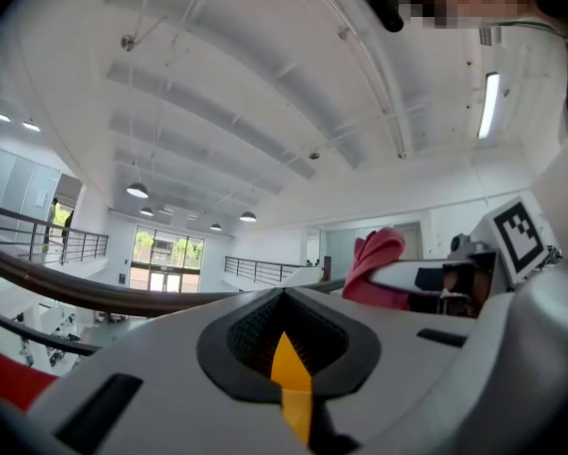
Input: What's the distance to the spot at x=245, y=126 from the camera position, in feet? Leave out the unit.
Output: 8.4
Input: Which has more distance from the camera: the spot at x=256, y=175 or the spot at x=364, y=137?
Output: spot at x=256, y=175
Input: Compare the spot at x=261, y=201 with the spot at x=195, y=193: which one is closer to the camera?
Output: spot at x=195, y=193
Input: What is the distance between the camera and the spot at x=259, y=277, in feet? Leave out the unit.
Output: 16.9
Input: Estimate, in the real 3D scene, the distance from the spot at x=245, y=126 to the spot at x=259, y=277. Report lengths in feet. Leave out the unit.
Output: 15.1
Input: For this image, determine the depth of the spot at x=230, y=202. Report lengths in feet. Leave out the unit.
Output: 16.8
